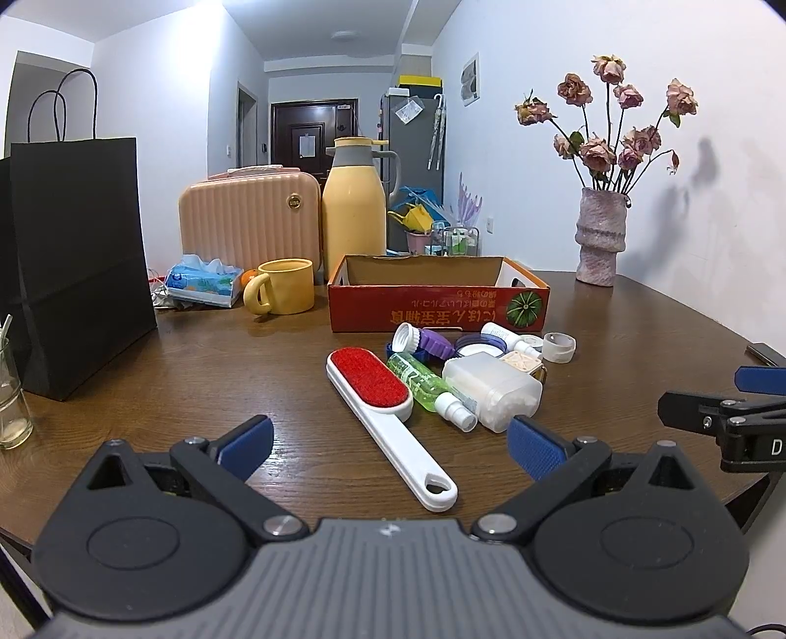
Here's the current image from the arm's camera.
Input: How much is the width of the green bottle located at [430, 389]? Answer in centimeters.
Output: 3.1 cm
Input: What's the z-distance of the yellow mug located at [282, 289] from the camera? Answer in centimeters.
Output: 58.2 cm
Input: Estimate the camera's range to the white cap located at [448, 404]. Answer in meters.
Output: 0.324 m
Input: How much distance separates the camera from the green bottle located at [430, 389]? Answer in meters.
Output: 0.345 m
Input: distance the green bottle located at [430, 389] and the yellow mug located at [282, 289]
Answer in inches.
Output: 13.5 in
